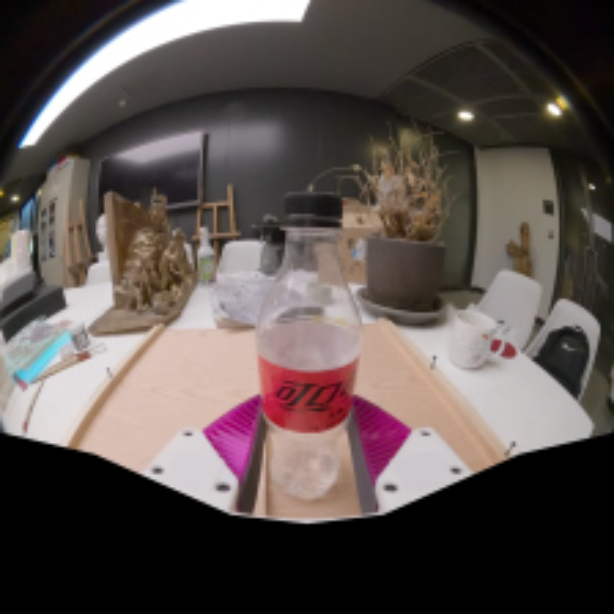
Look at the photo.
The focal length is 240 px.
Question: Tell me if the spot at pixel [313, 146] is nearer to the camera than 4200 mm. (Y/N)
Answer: Y

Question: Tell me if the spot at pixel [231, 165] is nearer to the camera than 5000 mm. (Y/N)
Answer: Y

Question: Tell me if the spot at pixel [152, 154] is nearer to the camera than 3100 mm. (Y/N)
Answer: Y

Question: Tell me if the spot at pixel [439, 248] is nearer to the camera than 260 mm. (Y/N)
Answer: N

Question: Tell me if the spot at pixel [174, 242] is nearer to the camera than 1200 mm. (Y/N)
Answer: Y

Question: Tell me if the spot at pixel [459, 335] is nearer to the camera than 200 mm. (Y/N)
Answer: N

